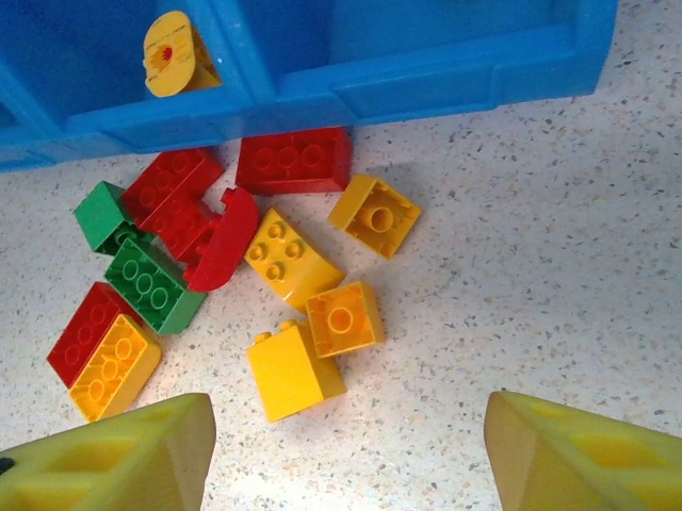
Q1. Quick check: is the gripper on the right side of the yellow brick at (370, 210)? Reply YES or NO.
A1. NO

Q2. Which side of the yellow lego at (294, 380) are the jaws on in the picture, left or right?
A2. right

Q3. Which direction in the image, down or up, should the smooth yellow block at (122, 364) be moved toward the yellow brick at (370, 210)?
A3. up

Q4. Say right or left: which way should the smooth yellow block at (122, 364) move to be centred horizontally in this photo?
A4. right

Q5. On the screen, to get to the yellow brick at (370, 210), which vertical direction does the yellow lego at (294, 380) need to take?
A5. up

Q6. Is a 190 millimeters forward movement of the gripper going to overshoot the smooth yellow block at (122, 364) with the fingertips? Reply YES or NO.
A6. YES

